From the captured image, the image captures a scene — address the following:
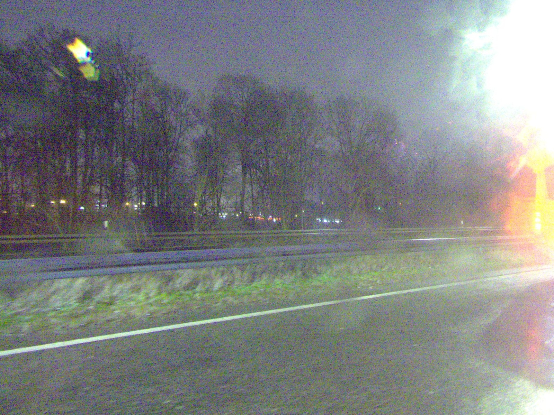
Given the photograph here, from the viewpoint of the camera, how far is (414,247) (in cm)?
854

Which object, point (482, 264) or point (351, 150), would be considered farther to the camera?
point (351, 150)

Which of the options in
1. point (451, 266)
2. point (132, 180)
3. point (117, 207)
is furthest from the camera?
point (132, 180)

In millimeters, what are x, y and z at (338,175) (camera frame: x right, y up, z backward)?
(4208, 2134, -23226)

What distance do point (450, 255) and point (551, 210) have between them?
2922 millimetres

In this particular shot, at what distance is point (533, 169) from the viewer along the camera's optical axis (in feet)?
23.6

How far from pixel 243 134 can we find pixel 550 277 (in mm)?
19342

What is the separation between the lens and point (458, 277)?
727 centimetres

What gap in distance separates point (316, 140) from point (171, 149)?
2605 centimetres

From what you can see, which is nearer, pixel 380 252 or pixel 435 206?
pixel 380 252

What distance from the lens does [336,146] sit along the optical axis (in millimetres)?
24308

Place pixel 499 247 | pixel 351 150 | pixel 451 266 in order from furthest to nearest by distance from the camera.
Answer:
pixel 351 150
pixel 499 247
pixel 451 266

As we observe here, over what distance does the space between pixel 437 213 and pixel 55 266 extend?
177 feet

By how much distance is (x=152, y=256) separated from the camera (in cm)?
566

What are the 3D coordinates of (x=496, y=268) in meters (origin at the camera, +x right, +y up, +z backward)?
(5.53, -1.49, -8.31)

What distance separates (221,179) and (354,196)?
379 inches

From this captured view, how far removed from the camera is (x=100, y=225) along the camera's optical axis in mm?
17235

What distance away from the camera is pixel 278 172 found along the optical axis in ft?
89.7

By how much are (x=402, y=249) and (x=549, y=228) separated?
3.11 meters

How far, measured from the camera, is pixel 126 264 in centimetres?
544

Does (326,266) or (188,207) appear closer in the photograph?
(326,266)

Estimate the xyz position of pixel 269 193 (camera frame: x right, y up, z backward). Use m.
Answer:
(-0.60, 1.12, -27.62)

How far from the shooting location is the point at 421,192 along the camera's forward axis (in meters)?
58.3
